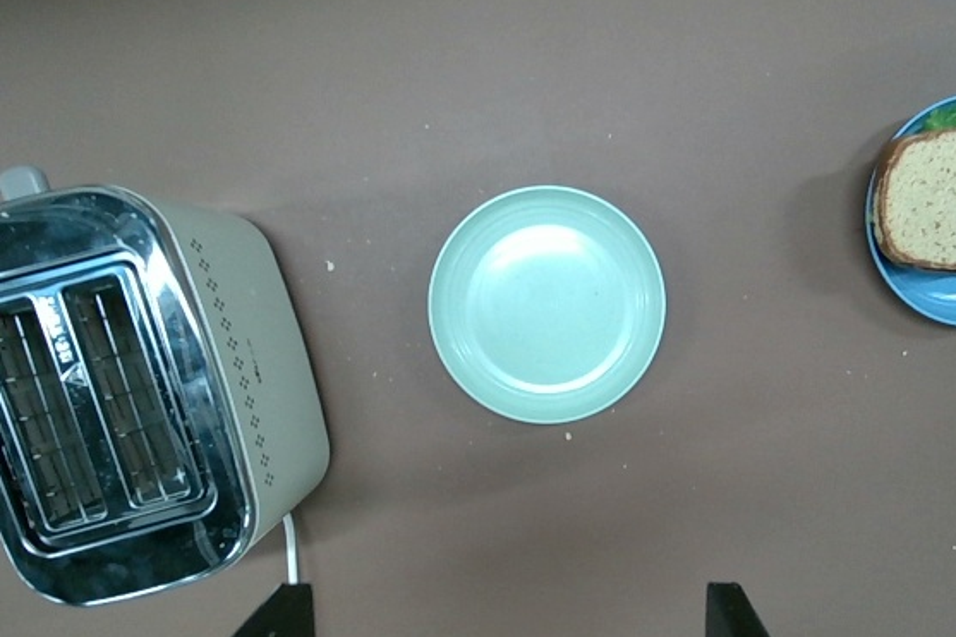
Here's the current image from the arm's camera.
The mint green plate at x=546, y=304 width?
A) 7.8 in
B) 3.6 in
A) 7.8 in
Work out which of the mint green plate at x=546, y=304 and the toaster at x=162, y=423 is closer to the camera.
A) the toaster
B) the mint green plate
A) the toaster
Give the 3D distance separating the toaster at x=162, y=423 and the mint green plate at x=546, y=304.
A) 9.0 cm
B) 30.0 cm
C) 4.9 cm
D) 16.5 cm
B) 30.0 cm
